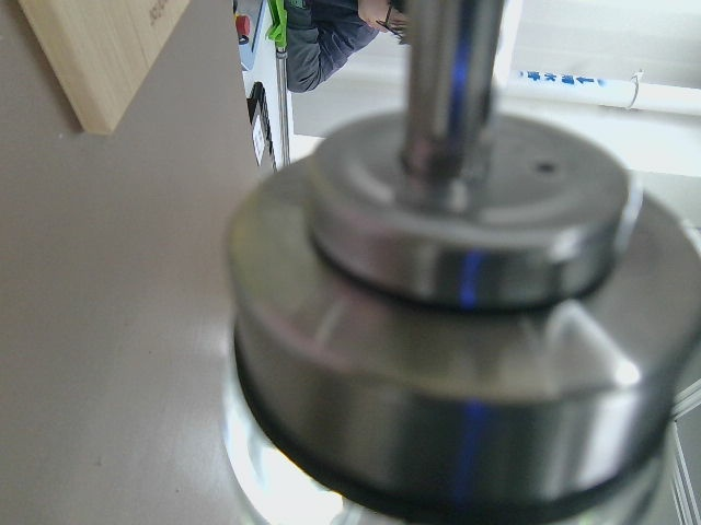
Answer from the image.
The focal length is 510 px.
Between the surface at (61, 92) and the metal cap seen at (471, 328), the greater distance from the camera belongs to the surface at (61, 92).
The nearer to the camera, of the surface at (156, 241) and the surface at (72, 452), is the surface at (72, 452).
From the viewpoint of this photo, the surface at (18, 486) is 274 millimeters away.
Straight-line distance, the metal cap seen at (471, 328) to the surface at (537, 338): 15 millimeters.
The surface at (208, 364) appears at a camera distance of 596 millimeters.
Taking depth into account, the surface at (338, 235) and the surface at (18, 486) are 265 millimeters apart.
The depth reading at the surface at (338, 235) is 127 millimeters.
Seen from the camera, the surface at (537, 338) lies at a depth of 116 millimeters.
